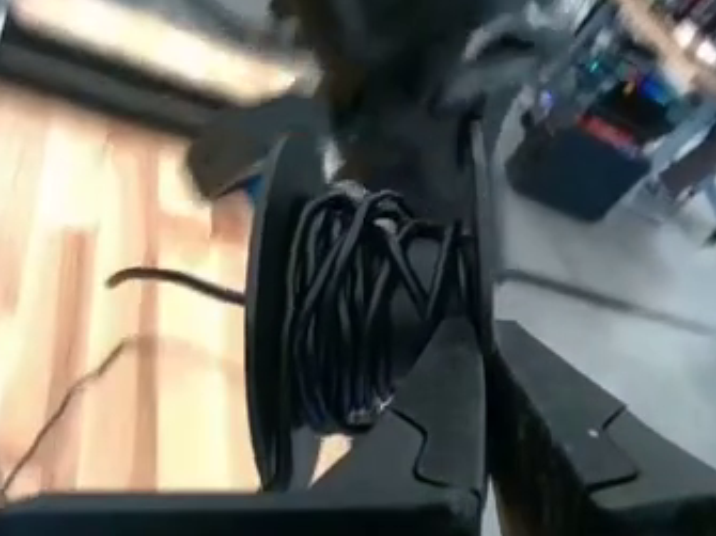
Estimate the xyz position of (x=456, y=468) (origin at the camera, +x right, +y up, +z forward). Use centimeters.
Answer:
(0.9, -1.8, 6.2)

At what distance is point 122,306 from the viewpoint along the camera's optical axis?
485 mm

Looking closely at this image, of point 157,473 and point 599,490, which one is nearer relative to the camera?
point 599,490

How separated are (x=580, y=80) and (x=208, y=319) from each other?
3.207 metres

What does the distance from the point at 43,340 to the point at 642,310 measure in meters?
2.612

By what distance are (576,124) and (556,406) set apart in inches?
107.66

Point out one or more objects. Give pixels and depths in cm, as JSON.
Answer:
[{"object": "small wound coil", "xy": [351, 321], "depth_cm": 12.8}]

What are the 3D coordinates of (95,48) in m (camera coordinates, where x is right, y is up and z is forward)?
(-0.230, 0.195, 0.618)

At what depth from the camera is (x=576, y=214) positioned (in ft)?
9.478

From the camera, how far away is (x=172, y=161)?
60.7cm

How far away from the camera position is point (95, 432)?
417 millimetres

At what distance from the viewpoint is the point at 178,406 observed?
45.5 centimetres

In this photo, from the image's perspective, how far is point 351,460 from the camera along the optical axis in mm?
64

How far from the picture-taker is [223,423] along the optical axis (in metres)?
0.464

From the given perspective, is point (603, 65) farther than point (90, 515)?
Yes

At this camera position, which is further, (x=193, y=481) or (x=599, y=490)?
(x=193, y=481)

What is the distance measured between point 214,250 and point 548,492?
1.677 feet

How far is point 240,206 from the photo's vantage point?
616 mm
